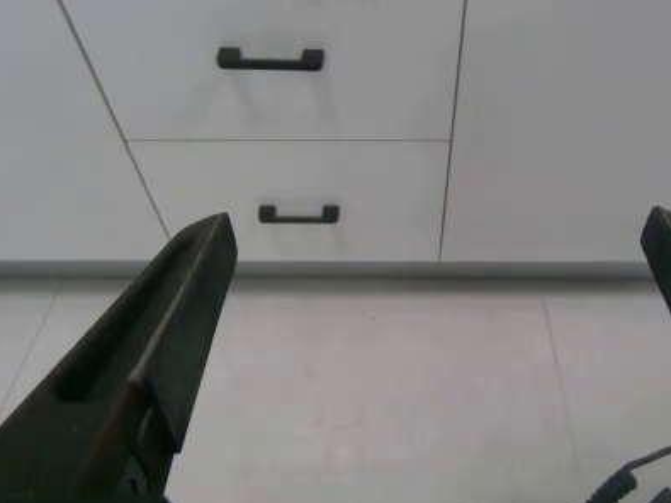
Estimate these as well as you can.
Out of the spot at pixel (x=454, y=497) and the spot at pixel (x=182, y=301), closest to the camera is the spot at pixel (x=182, y=301).
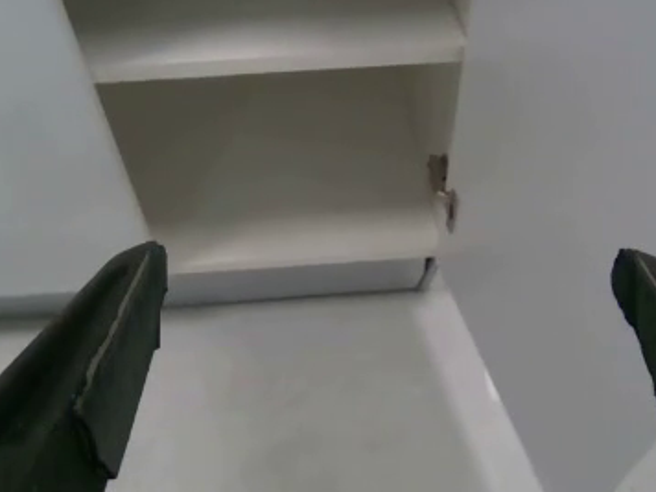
Out of the spot at pixel (x=413, y=489) and the spot at pixel (x=299, y=362), closest to the camera is the spot at pixel (x=413, y=489).
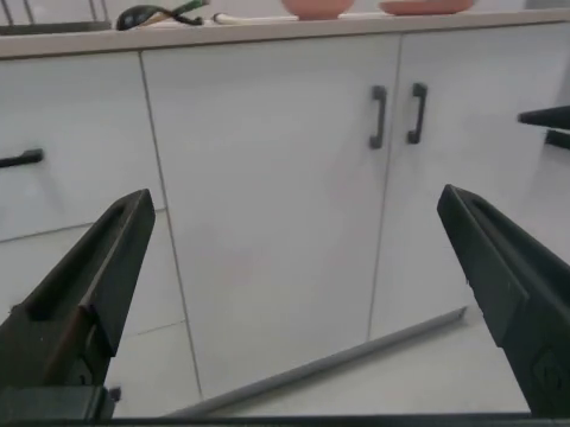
Out of the spot at pixel (x=89, y=116) and the spot at pixel (x=259, y=374), closest to the camera is the spot at pixel (x=89, y=116).
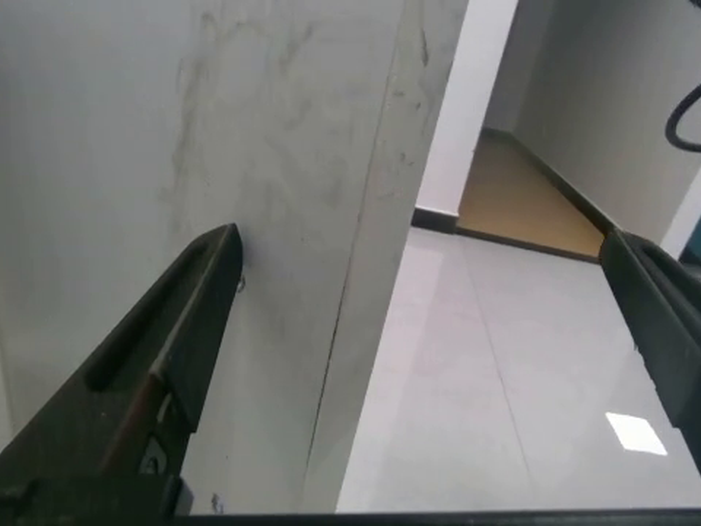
Out of the spot at pixel (x=511, y=440) and the spot at pixel (x=156, y=468), closest to the camera is the spot at pixel (x=156, y=468).
